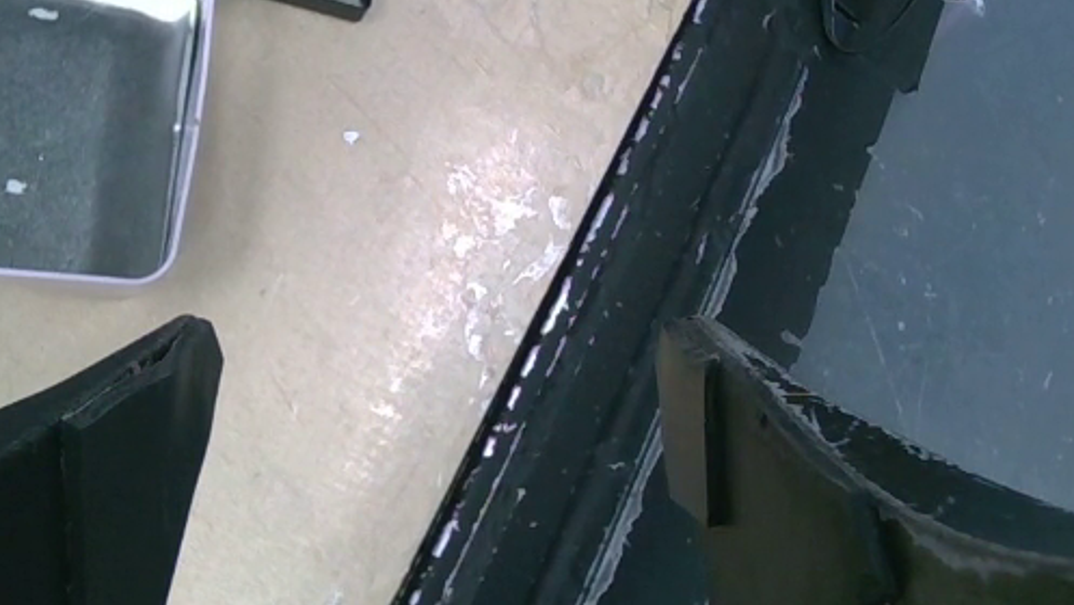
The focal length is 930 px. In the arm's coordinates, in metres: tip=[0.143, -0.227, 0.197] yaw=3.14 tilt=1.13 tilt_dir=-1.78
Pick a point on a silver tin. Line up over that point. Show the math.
Silver tin: pixel (1, 152)
Where the gripper would land: (256, 383)
Gap right in the picture ≈ -0.086 m
Gap up in the picture ≈ 0.070 m
Picture right, in the arm's axes = (cos(yaw), sin(yaw)) = (cos(3.14), sin(3.14)) = (-1.000, 0.002)
Picture up, in the arm's axes = (-sin(yaw), cos(yaw)) = (-0.002, -1.000)
Move = gap right × picture right + gap up × picture up = -0.086 × (-1.000, 0.002) + 0.070 × (-0.002, -1.000) = (0.086, -0.070) m
New position = tip + move = (0.143, -0.227) + (0.086, -0.070) = (0.229, -0.297) m
Distance to move = √(0.086² + (-0.070)²) = 0.111 m
Lined up before the move (within 0.02 m)? 0.111 ≥ 0.02, so no
